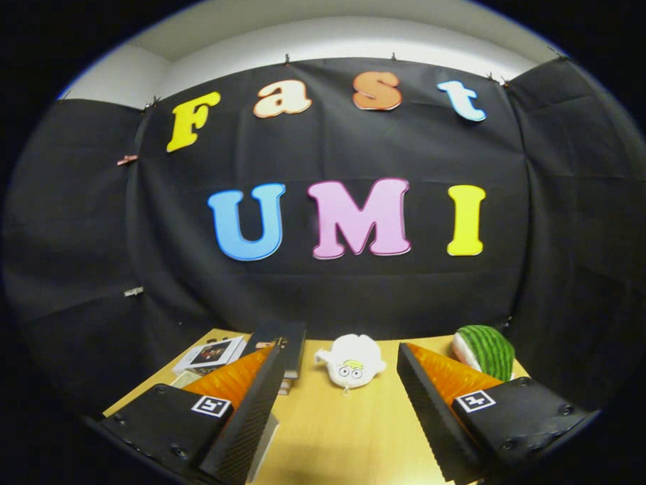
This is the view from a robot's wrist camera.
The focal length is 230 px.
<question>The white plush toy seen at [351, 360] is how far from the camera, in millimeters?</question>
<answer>529 mm</answer>
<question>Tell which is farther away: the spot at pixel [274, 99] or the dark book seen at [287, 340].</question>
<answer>the spot at pixel [274, 99]</answer>
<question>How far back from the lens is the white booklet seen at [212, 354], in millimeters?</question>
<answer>572 mm</answer>
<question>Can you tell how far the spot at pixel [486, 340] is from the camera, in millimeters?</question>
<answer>417 mm</answer>
